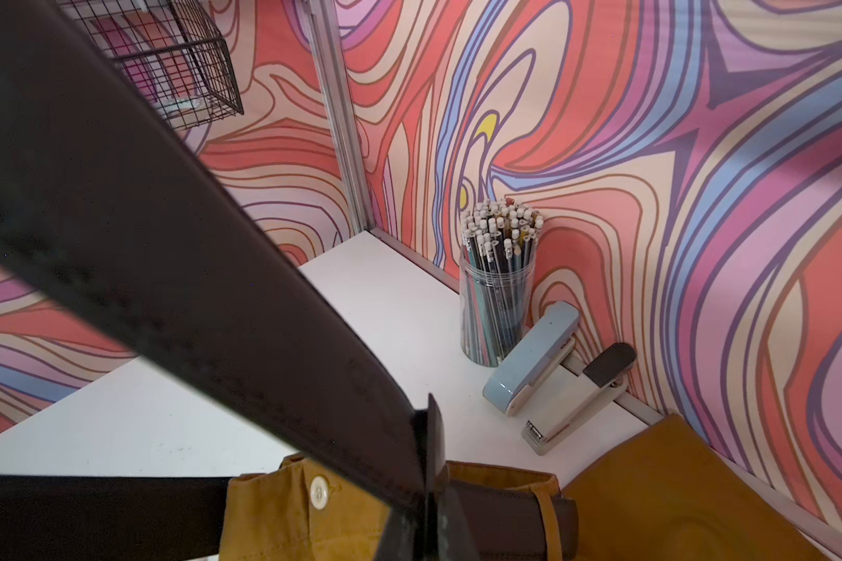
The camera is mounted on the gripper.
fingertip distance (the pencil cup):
12in
